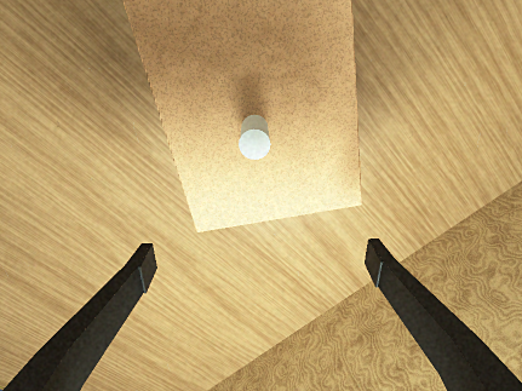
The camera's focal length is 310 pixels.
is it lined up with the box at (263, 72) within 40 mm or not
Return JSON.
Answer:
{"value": false}
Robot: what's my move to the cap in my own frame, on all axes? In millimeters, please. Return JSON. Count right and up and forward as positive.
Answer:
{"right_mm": -2, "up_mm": 54, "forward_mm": 17}
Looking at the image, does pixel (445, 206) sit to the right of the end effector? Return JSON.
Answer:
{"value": true}
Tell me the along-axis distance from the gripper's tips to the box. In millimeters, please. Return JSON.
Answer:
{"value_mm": 49}
